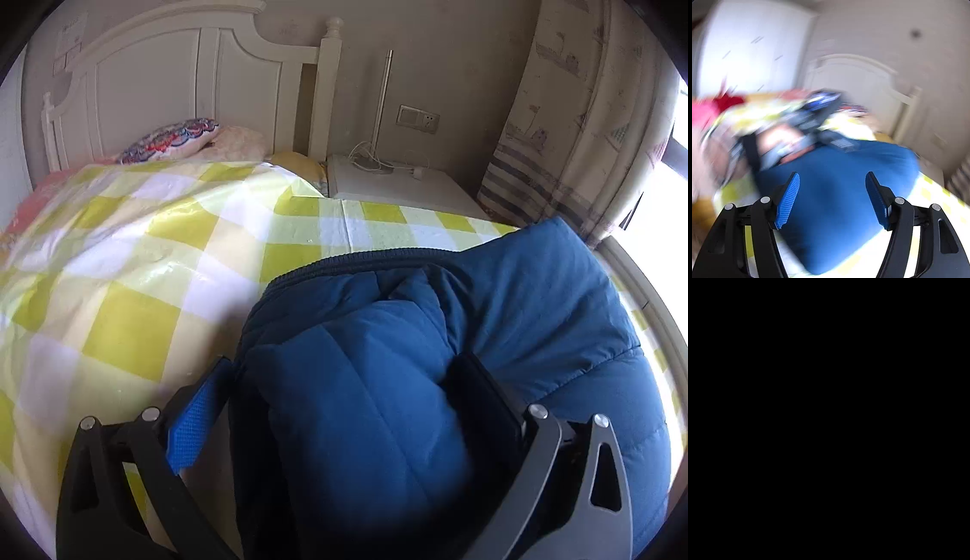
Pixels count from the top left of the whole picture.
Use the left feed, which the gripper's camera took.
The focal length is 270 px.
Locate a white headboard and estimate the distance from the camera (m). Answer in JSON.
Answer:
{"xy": [194, 86], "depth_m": 0.683}

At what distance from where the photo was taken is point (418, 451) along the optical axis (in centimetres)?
6.5

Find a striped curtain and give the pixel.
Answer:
(580, 129)

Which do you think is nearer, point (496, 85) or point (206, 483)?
point (206, 483)

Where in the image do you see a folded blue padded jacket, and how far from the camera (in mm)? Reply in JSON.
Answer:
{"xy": [537, 310], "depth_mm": 111}

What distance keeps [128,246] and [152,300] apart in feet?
0.185

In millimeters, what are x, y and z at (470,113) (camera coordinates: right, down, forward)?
(556, -736, 882)

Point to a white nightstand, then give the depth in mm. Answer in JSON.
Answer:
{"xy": [400, 186], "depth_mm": 838}

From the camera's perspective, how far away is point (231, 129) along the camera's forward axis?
0.778 metres

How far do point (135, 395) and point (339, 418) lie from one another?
0.409 ft

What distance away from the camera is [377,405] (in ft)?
0.236

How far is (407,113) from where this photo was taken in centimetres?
89.4

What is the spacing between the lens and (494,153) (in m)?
0.809

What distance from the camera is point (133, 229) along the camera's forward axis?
6.60 inches

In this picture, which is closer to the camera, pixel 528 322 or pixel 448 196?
pixel 528 322

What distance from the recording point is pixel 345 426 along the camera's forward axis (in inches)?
2.59

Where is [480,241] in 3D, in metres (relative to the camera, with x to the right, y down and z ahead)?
(0.198, -0.060, 0.345)

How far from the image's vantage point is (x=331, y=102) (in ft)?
2.665

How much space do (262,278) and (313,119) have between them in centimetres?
86.1

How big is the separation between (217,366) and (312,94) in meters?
1.010

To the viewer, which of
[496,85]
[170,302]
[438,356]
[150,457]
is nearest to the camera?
[150,457]

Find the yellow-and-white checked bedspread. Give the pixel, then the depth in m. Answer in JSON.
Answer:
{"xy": [142, 259], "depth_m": 0.158}
